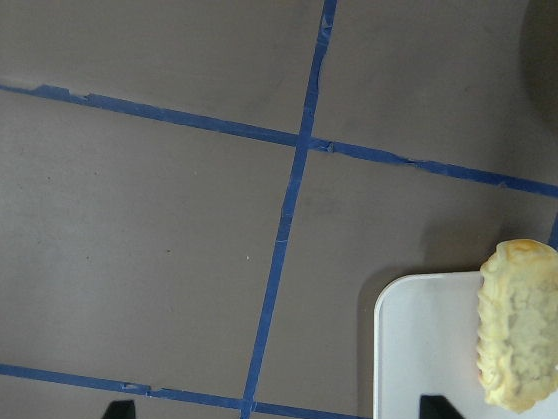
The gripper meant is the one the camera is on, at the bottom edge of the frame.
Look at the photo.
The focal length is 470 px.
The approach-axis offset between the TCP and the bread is twenty centimetres.
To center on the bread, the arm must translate right.
